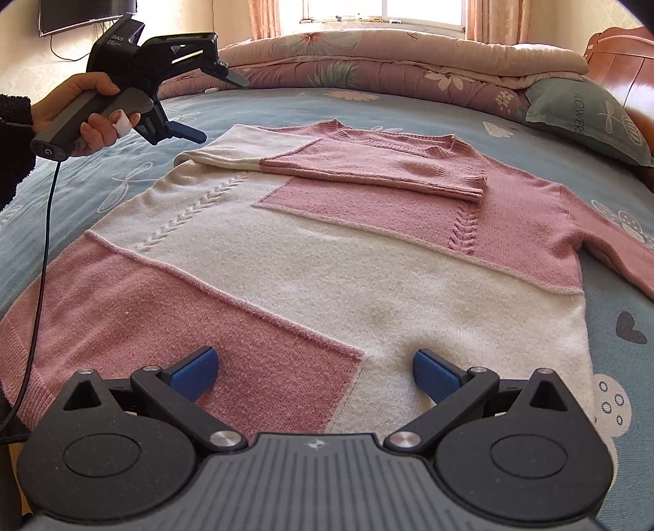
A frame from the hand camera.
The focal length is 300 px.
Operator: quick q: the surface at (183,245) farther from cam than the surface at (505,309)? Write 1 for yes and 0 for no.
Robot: 1
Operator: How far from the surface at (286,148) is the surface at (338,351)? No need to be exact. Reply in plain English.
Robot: Taking depth into account, the surface at (338,351) and the surface at (286,148) are 299 millimetres apart.
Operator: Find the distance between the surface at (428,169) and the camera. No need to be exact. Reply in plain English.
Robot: From the viewpoint of this photo, the surface at (428,169) is 291 millimetres away.
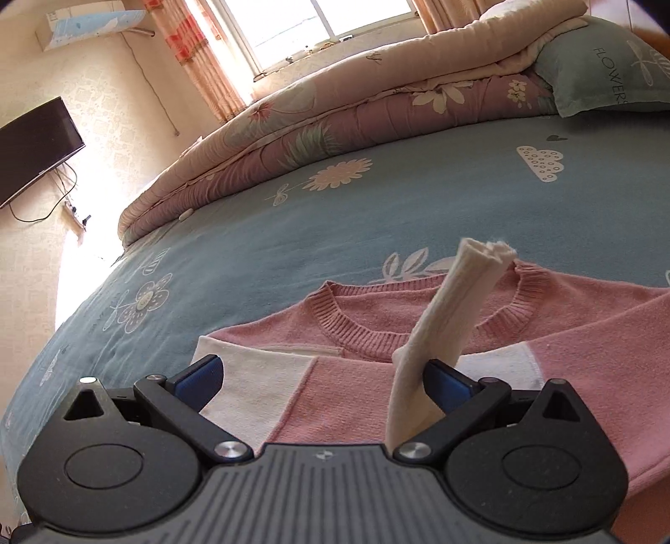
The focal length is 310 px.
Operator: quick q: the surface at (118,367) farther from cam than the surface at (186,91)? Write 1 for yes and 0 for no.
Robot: 0
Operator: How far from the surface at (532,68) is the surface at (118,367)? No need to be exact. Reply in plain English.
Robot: Taking depth into account, the surface at (118,367) and the surface at (532,68) are 1001 millimetres apart.
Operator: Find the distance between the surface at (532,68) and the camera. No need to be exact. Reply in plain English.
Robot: From the viewpoint of this photo, the surface at (532,68) is 441 millimetres away.
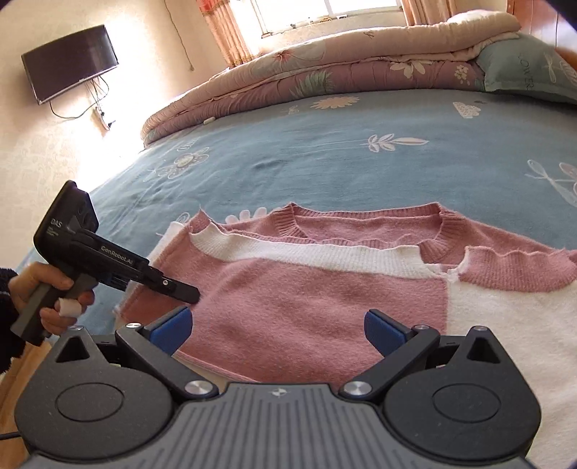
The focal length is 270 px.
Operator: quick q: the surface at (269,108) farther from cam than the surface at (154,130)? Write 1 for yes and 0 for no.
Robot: 0
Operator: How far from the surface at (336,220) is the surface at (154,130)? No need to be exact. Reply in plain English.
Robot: Taking depth into account, the surface at (154,130) and the surface at (336,220) are 1333 millimetres apart.
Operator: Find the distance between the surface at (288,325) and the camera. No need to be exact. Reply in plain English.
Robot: From the viewpoint of this photo, the surface at (288,325) is 205 millimetres away.
